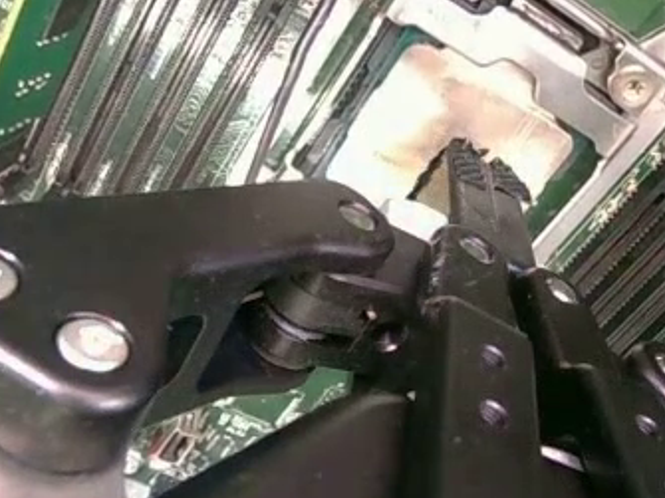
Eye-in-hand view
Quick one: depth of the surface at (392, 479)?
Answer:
7.6 cm
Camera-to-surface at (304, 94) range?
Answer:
16.8 cm
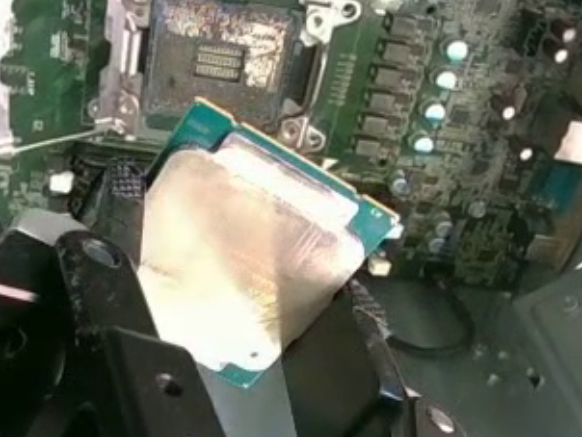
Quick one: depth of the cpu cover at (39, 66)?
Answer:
31.2 cm
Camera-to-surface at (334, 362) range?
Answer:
13.7 cm
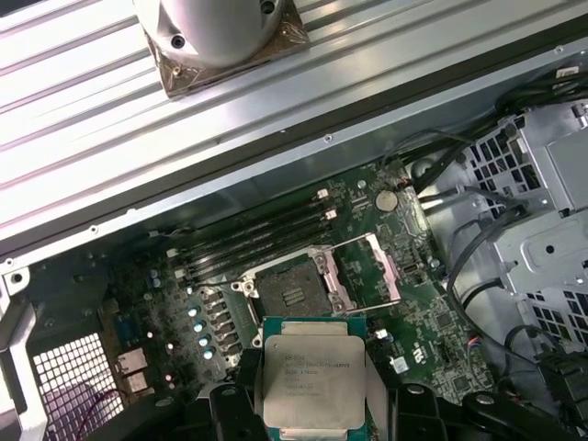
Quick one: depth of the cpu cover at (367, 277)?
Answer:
34.0 cm
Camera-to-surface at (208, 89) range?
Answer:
38.0 cm
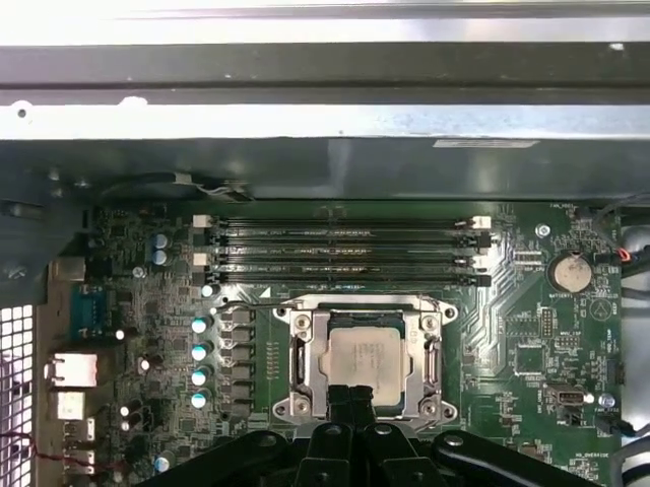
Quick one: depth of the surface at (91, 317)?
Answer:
22.2 cm
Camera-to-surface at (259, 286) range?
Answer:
22.7 cm
